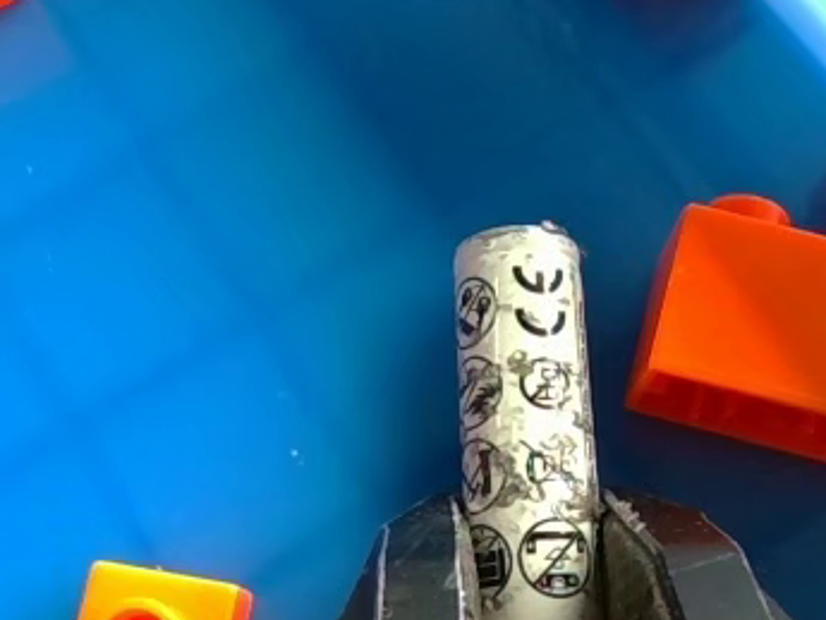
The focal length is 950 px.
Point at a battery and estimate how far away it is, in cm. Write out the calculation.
Location: (523, 372)
Edges: (463, 465), (594, 455)
Apparent size = √((594 − 463)² + (465 − 455)²) = 131 px
Actual size ≈ 1.3 cm
Distance = focal length × actual size ÷ apparent size = 950 × 1.3 ÷ 131 = 9.4 cm
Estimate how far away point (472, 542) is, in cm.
9.2
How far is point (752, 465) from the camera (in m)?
0.107
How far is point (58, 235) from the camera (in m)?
0.114
